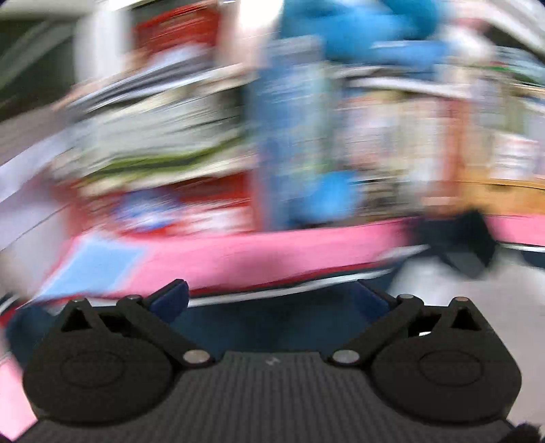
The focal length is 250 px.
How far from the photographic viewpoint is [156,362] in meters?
0.053

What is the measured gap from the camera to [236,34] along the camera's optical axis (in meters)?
0.259

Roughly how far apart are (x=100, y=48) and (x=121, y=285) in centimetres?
51.3

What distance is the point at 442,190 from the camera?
1.264ft

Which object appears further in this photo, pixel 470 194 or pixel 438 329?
pixel 470 194

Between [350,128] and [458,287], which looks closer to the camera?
[458,287]

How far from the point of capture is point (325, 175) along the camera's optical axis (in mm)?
353

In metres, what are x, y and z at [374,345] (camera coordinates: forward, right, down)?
(0.063, 0.029, 0.036)

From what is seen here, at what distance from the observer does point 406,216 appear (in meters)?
0.400

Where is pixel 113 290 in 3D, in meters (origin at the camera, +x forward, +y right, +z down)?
(0.284, -0.212, 0.092)

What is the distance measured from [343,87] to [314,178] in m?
0.140

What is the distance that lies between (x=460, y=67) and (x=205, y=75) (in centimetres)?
45.5

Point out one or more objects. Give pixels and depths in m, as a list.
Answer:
- navy garment (272,323): 0.240 m
- pale blue sheet (91,266): 0.319 m
- dark collar (456,238): 0.329 m
- blue plush toy (368,27): 0.262 m
- white panel (442,283): 0.251 m
- red crate (191,208): 0.360 m

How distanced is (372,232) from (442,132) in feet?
0.743

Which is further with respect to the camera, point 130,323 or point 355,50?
point 355,50

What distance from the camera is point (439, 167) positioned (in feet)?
1.264

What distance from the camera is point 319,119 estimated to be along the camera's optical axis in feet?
1.069

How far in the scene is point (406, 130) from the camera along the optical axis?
1.208 feet
